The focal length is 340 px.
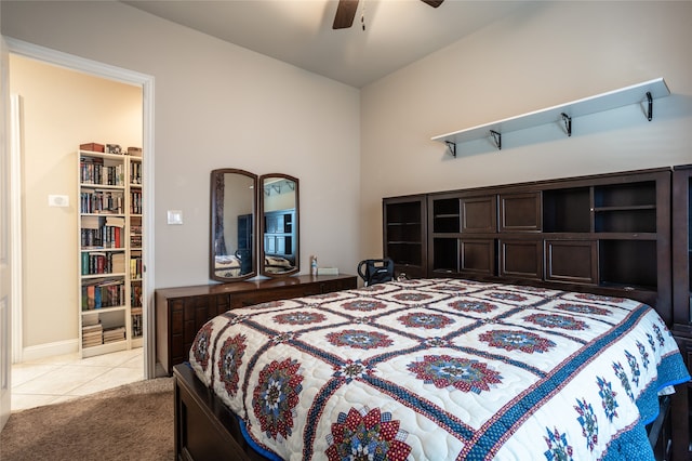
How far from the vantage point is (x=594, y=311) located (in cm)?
162

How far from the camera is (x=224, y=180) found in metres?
3.26

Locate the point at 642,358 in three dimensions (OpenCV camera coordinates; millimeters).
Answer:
(1146, 495, 1318)

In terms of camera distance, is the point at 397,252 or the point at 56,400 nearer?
the point at 56,400

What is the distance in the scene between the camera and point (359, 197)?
439cm

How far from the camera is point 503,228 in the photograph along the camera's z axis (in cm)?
271

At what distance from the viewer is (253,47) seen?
3389 millimetres

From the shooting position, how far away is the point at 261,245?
3.49 meters

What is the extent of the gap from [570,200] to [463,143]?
1087 millimetres

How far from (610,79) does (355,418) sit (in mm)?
2877

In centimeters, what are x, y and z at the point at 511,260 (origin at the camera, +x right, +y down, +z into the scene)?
(130, 23, 268)

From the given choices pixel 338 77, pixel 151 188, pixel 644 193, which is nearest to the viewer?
pixel 644 193

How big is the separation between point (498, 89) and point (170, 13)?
2885 millimetres

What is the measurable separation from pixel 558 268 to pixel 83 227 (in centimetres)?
425

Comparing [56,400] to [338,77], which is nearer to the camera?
[56,400]

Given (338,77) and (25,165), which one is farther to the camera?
(338,77)

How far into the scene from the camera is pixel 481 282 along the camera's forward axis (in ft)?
8.77

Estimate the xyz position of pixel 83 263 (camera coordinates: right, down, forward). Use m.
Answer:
(-2.59, 0.33, 3.37)

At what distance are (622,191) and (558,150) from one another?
537 mm

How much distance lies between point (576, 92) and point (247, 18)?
272 centimetres

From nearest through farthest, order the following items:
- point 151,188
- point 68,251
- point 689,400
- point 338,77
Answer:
point 689,400, point 151,188, point 68,251, point 338,77

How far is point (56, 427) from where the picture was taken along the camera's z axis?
2.08m

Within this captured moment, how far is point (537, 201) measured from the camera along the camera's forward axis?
2504 mm
